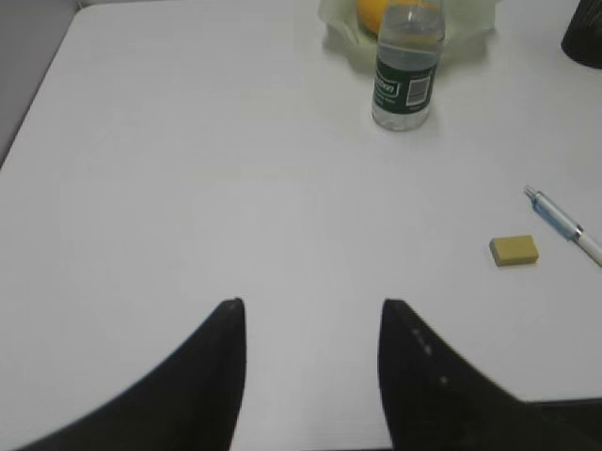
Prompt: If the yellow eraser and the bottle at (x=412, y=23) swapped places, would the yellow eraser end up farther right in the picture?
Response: no

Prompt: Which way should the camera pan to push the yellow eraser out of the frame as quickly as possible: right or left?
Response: left

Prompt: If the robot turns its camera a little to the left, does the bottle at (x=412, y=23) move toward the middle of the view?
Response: no

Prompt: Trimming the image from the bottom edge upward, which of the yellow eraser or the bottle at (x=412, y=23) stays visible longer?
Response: the bottle

